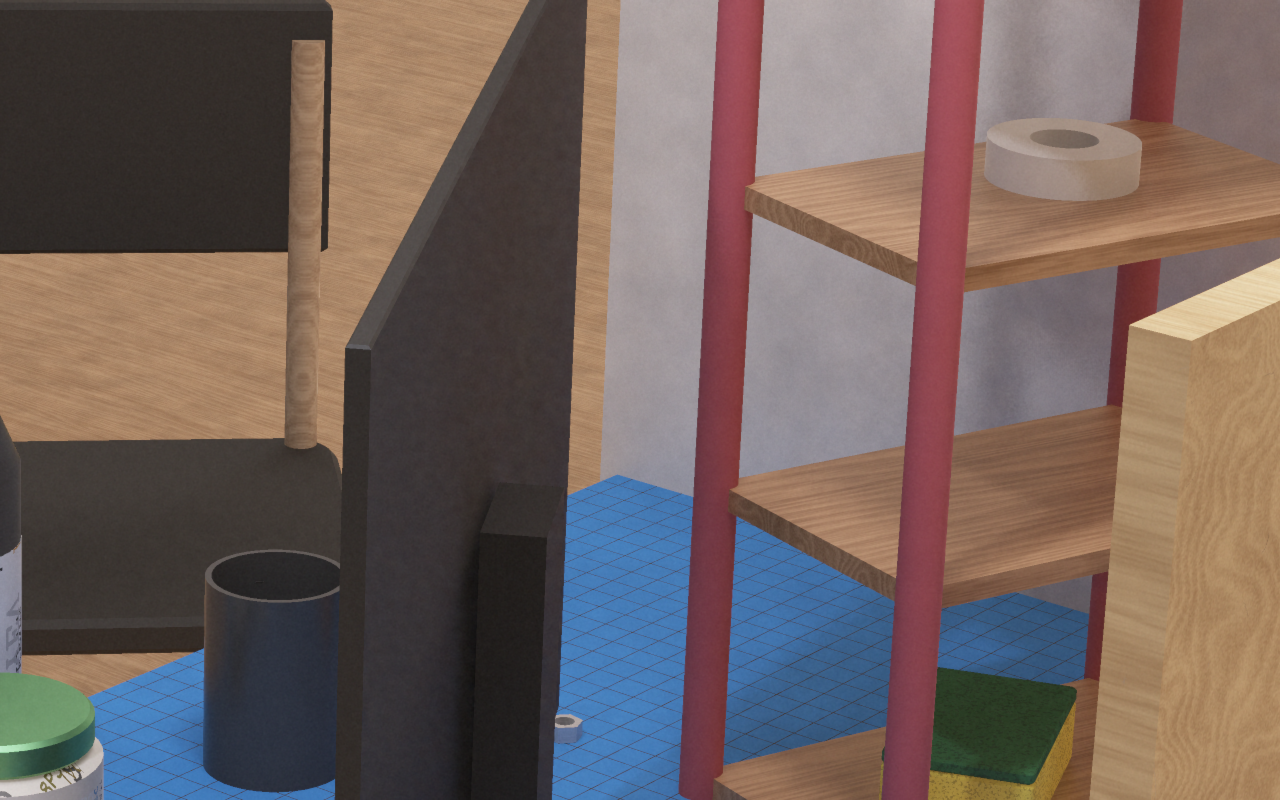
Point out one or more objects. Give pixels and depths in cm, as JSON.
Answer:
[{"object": "nut", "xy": [567, 729], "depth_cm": 215.4}]

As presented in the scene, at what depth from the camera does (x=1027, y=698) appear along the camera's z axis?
83.09 inches

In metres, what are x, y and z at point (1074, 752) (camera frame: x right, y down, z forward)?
(0.211, 0.171, 2.145)

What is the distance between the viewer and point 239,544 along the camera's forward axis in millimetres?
3596

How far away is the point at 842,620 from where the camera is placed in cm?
232.4

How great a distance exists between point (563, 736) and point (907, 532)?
29.8 centimetres

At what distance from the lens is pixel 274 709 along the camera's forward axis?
2.07m

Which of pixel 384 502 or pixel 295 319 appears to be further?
pixel 295 319

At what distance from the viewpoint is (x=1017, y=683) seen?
6.980ft

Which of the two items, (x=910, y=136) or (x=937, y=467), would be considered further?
(x=910, y=136)

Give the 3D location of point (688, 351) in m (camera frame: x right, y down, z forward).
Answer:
(0.027, -0.027, 2.468)

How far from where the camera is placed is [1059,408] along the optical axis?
2328 mm

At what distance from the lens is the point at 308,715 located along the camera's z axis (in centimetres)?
208.0

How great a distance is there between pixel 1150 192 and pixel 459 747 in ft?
1.76

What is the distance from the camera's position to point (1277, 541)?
51.14 inches

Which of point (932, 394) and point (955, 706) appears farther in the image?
point (955, 706)

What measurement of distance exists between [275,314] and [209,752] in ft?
11.68

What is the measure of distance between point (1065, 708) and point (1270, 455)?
830 mm
